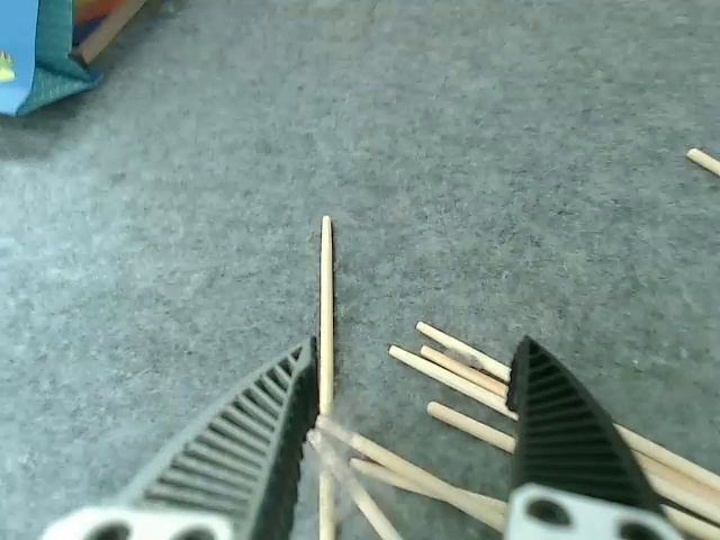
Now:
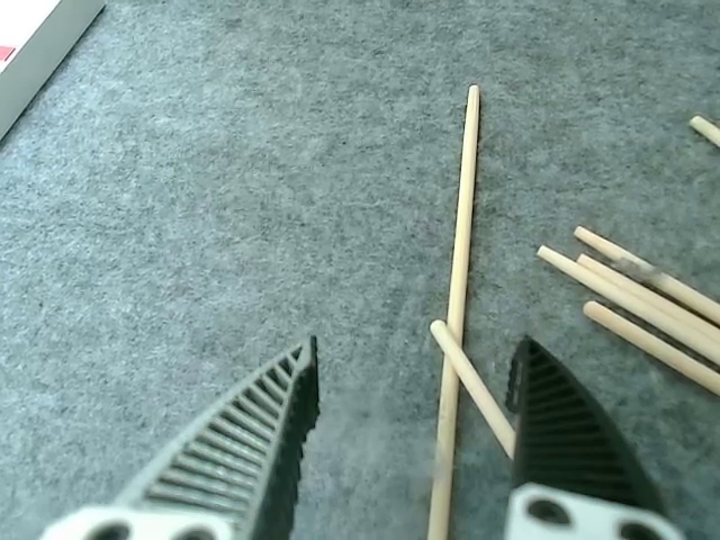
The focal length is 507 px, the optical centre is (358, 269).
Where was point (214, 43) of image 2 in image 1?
[101, 196]
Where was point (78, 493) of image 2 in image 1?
out of view
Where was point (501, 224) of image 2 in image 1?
[358, 330]
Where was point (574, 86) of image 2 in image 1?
[406, 208]
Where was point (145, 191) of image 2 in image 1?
[39, 341]
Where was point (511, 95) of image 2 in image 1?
[357, 220]
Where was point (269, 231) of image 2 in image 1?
[159, 363]
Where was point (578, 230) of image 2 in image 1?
[419, 324]
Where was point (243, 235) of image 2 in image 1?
[135, 370]
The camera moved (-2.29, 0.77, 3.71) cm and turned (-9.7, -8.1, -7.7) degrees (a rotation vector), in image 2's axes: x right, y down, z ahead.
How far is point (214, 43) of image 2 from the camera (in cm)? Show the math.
Match in image 1: (101, 196)
Lens distortion: small
With the camera's turn undone = (101, 196) rotated by (9.7, 8.1, 7.7) degrees = (194, 83)
Shift in y = 83 - 43 = 40 px
Pixels from centre = 83 - 269 = -186 px
Depth = (focal length · move down - pixels from centre · move ahead) / shift = (507 · 0.77 - (-186) · 3.71) / 40 = (390.39 - (-690.06)) / 40 = 1080.45 / 40 = 27.0 cm
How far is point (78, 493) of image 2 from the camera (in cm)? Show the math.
Match in image 1: out of view, so can't triangulate
Depth by eye ≈ 17.4 cm
